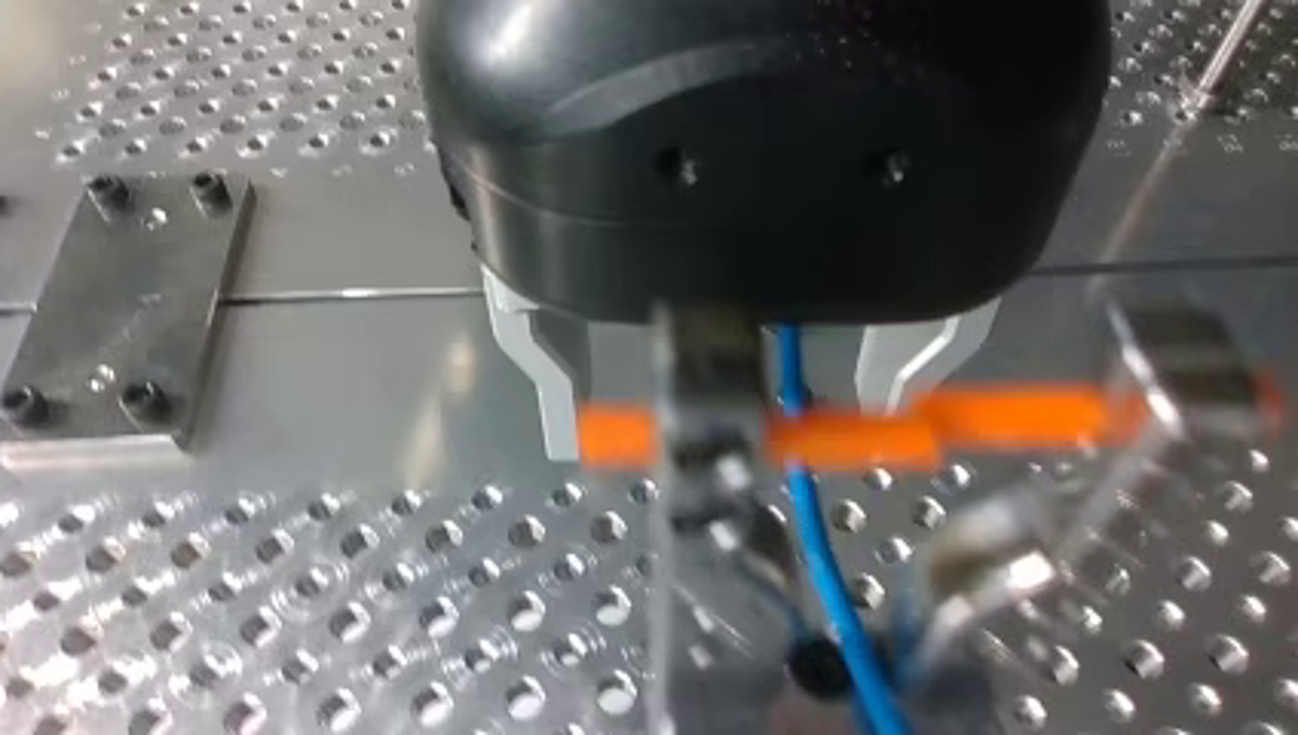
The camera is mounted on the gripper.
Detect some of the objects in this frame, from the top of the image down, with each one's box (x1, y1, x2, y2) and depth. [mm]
metal rod: [1182, 0, 1267, 113], 328 mm
metal mounting plate: [0, 178, 254, 469], 266 mm

